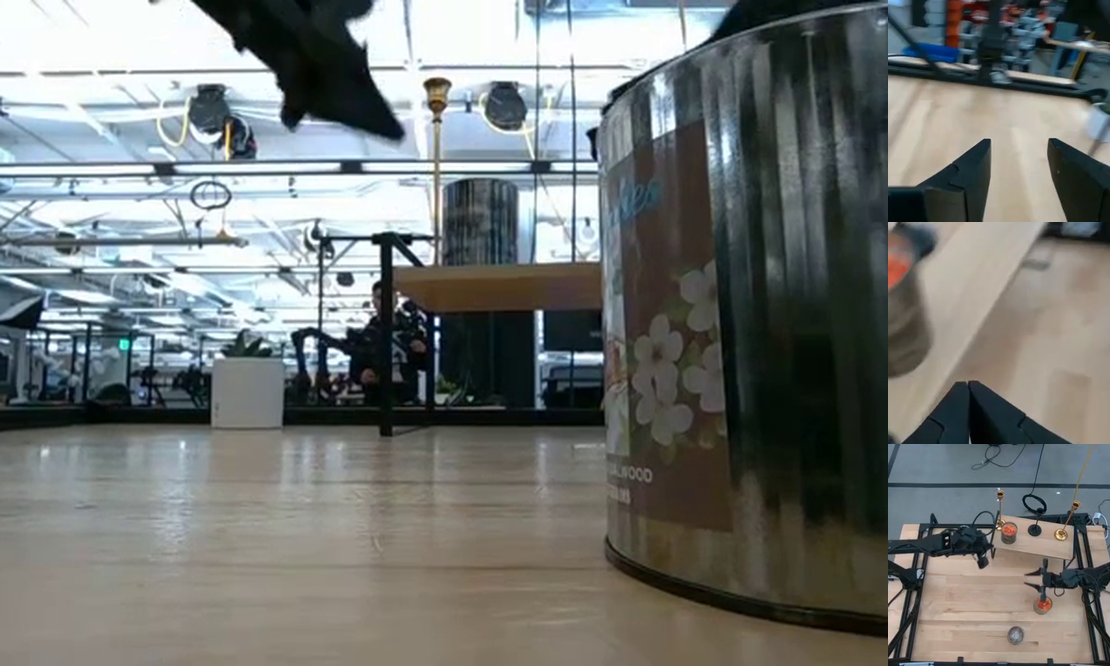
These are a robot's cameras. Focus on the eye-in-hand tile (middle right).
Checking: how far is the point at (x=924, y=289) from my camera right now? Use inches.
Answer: around 10.7 inches
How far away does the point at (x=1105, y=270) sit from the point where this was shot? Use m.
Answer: around 0.518 metres
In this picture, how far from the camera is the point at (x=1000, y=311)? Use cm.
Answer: around 45.5 centimetres
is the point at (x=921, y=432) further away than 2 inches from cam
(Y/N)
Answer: Y
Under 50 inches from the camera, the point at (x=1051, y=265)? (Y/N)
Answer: Y
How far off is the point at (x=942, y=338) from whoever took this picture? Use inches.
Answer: around 9.4 inches
